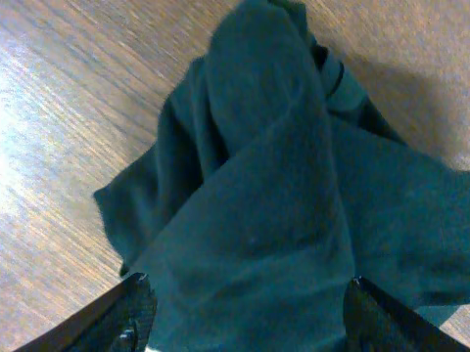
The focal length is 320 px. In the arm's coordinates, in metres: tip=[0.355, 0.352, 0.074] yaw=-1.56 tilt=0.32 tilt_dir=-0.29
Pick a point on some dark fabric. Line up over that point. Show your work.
Dark fabric: pixel (278, 199)
Going straight down, the gripper lands at: (234, 220)
Gap right in the picture ≈ 0.011 m
Gap up in the picture ≈ 0.026 m
Picture right, in the arm's axes = (cos(yaw), sin(yaw)) = (cos(-1.56), sin(-1.56)) = (0.011, -1.000)
Picture up, in the arm's axes = (-sin(yaw), cos(yaw)) = (1.000, 0.011)
Move = gap right × picture right + gap up × picture up = 0.011 × (0.011, -1.000) + 0.026 × (1.000, 0.011) = (0.026, -0.011) m
New position = tip + move = (0.355, 0.352) + (0.026, -0.011) = (0.381, 0.341) m
Distance to move = √(0.026² + (-0.011)²) = 0.028 m
Already lined up (within 0.02 m)? 0.028 ≥ 0.02, so no
